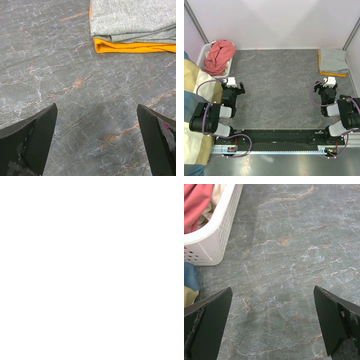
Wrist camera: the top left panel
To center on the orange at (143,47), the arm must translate right.
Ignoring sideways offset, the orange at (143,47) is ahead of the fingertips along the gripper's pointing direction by 5.7 inches.
